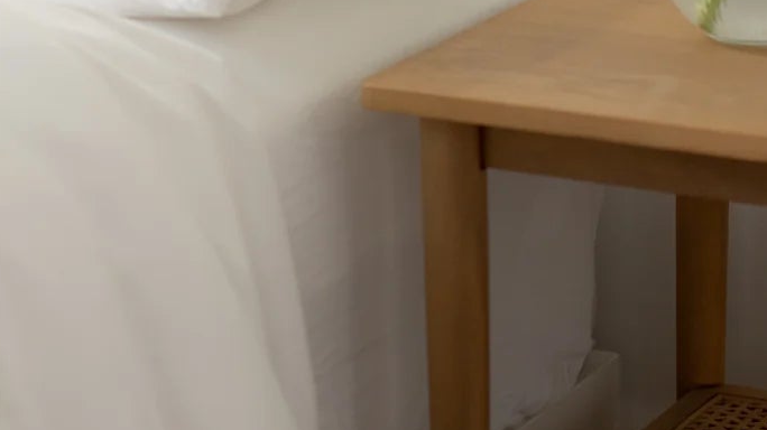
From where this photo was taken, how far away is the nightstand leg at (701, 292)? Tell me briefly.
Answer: The nightstand leg at (701, 292) sits about 7.5 feet away.
